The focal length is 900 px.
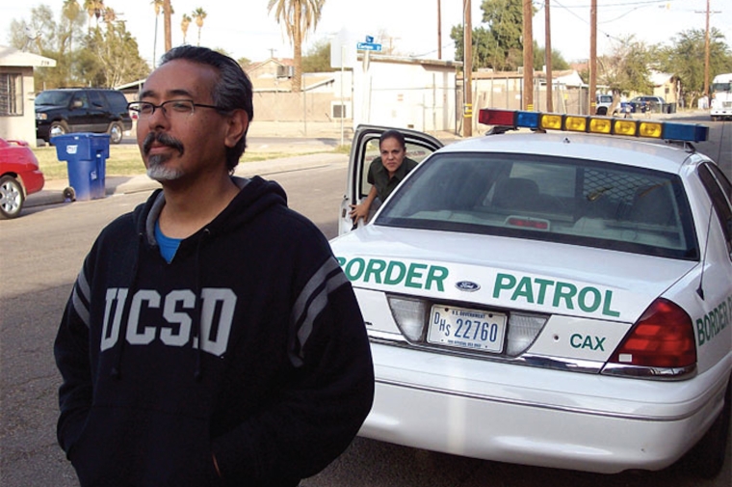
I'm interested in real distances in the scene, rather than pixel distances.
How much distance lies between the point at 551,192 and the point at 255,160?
21.0 metres

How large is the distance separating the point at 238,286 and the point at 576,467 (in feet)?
7.23

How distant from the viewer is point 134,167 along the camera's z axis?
22.2m

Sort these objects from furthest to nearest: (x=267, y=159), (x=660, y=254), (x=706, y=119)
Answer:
(x=706, y=119)
(x=267, y=159)
(x=660, y=254)

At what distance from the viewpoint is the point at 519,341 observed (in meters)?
3.77

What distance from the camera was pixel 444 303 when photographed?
12.8 feet

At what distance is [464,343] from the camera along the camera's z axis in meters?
3.83

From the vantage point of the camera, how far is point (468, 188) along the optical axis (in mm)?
4945

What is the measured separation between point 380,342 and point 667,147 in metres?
2.62

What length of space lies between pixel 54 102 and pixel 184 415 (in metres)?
29.7

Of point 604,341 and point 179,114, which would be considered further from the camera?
point 604,341

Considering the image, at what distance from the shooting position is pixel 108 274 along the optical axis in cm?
210

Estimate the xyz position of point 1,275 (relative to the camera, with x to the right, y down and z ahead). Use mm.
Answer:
(-3655, 319, 9055)

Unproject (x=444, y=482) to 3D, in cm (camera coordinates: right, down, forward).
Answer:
(38, 115, 433)

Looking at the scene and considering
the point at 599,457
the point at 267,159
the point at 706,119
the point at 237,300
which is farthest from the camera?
the point at 706,119

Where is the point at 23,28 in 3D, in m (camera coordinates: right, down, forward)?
(-27.28, -17.11, 71.94)

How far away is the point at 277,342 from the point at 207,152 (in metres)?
0.48

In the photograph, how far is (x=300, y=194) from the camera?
16781 millimetres

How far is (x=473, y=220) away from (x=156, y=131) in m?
2.86

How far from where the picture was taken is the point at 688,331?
3719 mm

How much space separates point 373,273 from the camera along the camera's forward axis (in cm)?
411

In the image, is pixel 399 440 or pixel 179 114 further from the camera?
pixel 399 440
